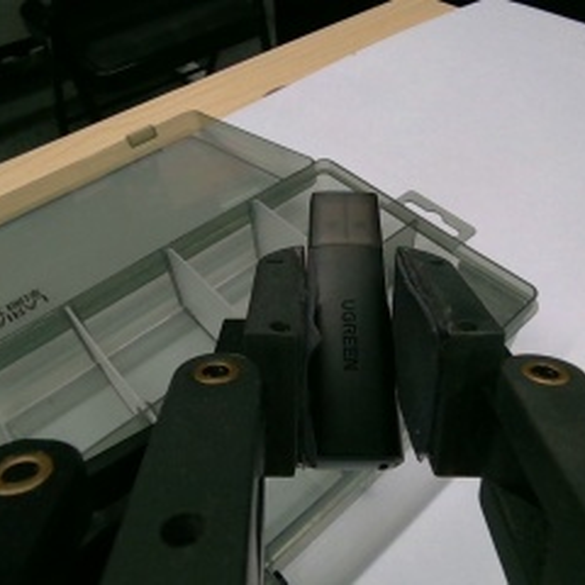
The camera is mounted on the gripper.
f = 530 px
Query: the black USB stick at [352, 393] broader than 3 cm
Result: no
